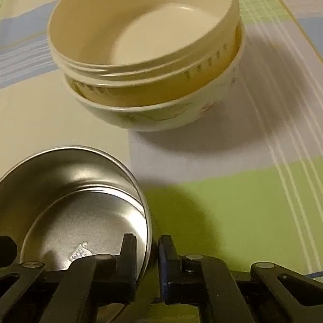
depth of the steel bowl @ (x=78, y=212)
Answer:
About 18 cm.
Do you think pixel (x=205, y=221) or the cream bowl @ (x=146, y=12) is closer to the camera?
Answer:
Pixel (x=205, y=221).
Compute the depth of the white bowl @ (x=159, y=116) in camera coordinates.
Answer:
About 18 cm.
Of the two, pixel (x=247, y=8) and pixel (x=155, y=52), which one is farther back?
Answer:
Pixel (x=247, y=8).
Which is more close to camera, pixel (x=77, y=159) or pixel (x=117, y=139)?
Answer:
Pixel (x=77, y=159).
How far into the scene is pixel (x=144, y=15), counting from the camera?
Answer:
About 23 cm.
Need depth of pixel (x=293, y=25) from the camera.
Answer:
About 26 cm.
I'd like to know the distance between the steel bowl @ (x=78, y=212) and the white bowl @ (x=159, y=116).
Answer:
About 7 cm.
